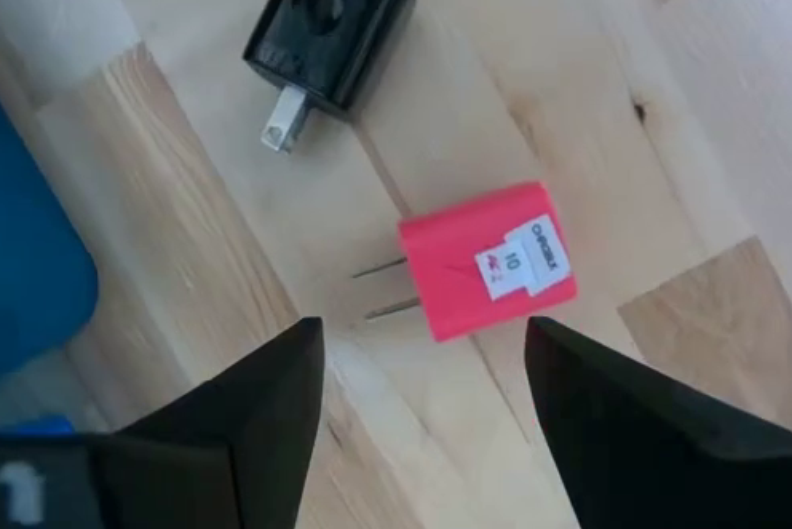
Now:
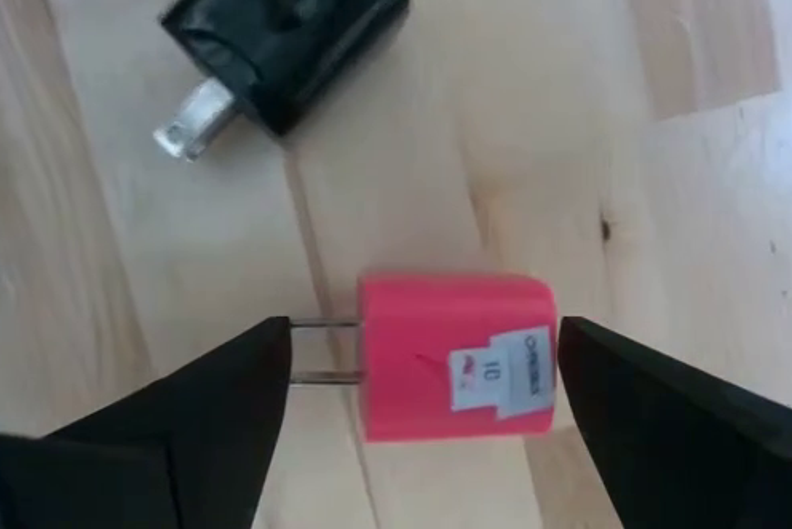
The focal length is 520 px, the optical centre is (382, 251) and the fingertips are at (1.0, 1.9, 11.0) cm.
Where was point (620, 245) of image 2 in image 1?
[656, 120]
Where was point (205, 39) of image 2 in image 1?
[274, 57]
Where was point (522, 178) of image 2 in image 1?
[553, 89]
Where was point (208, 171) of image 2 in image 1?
[304, 159]
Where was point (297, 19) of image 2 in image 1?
[334, 20]
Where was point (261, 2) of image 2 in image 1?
[305, 17]
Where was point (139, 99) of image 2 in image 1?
[241, 122]
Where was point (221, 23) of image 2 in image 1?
[282, 42]
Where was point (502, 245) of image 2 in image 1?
[551, 149]
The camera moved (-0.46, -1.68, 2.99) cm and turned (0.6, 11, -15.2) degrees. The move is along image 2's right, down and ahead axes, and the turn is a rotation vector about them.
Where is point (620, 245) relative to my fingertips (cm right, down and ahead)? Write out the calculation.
Same point in image 1: (656, 120)
Lens distortion: small
With the camera's turn undone = (656, 120) rotated by (-0.6, -11, 15.2) degrees = (561, 194)
Shift in x = 561 - 620 = -59 px
Pixels from centre = 561 - 382 = 179 px
Depth = (focal length × move right - pixels from centre × move ahead) / shift = (520 × (-0.46) - 179 × 2.99) / (-59) = (-239.2 - 535.21) / (-59) = -774.41 / (-59) = 13.1 cm
Right of the camera = (x - centre x) × depth / focal length = (620 - 382) × 13.1 / 520 = 6.0 cm
Down from the camera = (y - centre y) × depth / focal length = (245 - 251) × 13.1 / 520 = -0.2 cm
Offset = (right, down, depth) - fingertips = (6.0, -0.2, 13.1) - (1.0, 1.9, 11.0) = (5.0, -2.1, 2.1) cm
Between the fingers? no
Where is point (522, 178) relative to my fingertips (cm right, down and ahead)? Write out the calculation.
Same point in image 1: (553, 89)
Lens distortion: small
With the camera's turn undone = (553, 89) rotated by (-0.6, -11, 15.2) degrees = (482, 138)
Shift in x = 482 - 522 = -40 px
Pixels from centre = 482 - 382 = 100 px
Depth = (focal length × move right - pixels from centre × move ahead) / shift = (520 × (-0.46) - 100 × 2.99) / (-40) = (-239.2 - 299) / (-40) = -538.2 / (-40) = 13.5 cm
Right of the camera = (x - centre x) × depth / focal length = (522 - 382) × 13.5 / 520 = 3.6 cm
Down from the camera = (y - centre y) × depth / focal length = (178 - 251) × 13.5 / 520 = -1.9 cm
Offset = (right, down, depth) - fingertips = (3.6, -1.9, 13.5) - (1.0, 1.9, 11.0) = (2.6, -3.8, 2.5) cm
Between the fingers? no
